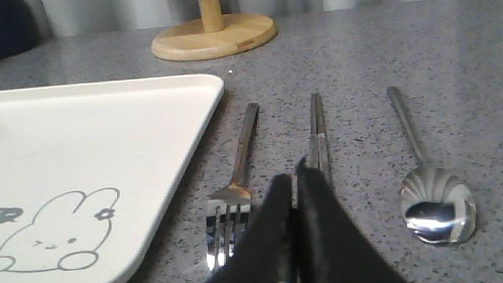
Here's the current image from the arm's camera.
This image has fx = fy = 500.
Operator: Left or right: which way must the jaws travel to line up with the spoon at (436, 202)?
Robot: In this image, the spoon at (436, 202) sits on the gripper's right.
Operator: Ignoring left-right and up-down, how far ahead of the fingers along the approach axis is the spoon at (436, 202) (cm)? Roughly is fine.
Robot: The approach-axis offset between the TCP and the spoon at (436, 202) is 12 centimeters.
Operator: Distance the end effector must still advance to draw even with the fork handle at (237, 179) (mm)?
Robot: Along the gripper's pointing direction, the fork handle at (237, 179) lies ahead of the fingertips by 161 millimeters.
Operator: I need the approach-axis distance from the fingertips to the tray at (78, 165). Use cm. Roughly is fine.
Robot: The approach-axis offset between the TCP and the tray at (78, 165) is 21 centimeters.
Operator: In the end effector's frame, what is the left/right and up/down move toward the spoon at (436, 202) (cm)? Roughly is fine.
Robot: The in-plane displacement from the gripper axis to the spoon at (436, 202) amounts to 7 centimeters to the right and 8 centimeters down.
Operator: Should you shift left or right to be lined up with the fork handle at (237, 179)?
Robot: Relative to my fingers, the fork handle at (237, 179) is on my left.
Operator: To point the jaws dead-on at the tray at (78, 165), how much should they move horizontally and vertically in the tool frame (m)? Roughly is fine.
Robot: In the gripper frame, pointing the fingers straight at the tray at (78, 165) calls for a shift of 0.15 meters to the left and 0.11 meters down.
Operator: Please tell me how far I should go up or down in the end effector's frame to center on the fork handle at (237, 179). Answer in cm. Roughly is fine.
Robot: The up/down move of the end effector in its own frame that lines it up with the fork handle at (237, 179) is 10 centimeters down.
